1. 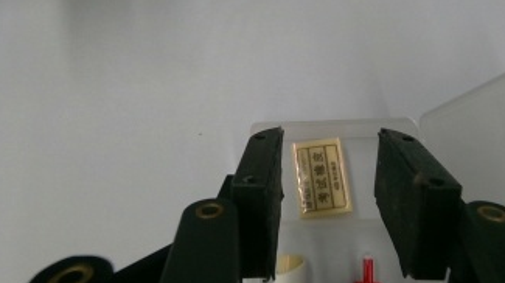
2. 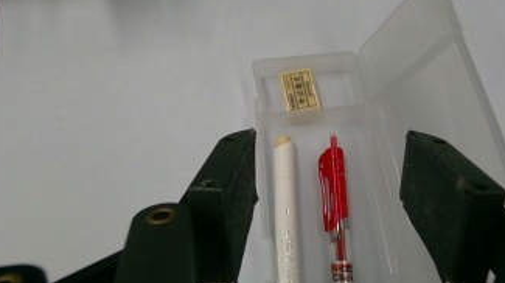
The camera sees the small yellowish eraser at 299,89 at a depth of 224 mm.
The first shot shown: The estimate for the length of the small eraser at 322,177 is 31 mm.
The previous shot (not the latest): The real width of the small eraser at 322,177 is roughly 19 mm.
